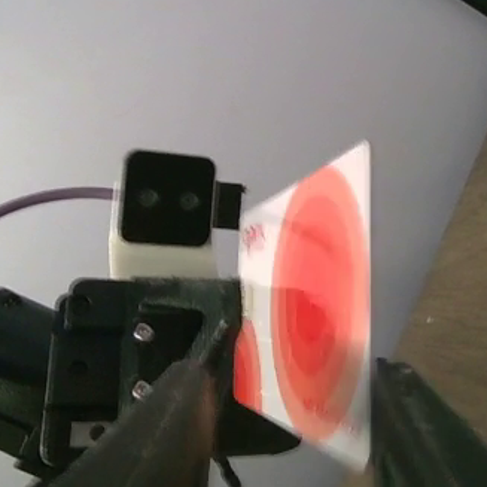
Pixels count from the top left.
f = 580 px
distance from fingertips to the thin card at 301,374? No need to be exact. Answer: approx 3 cm
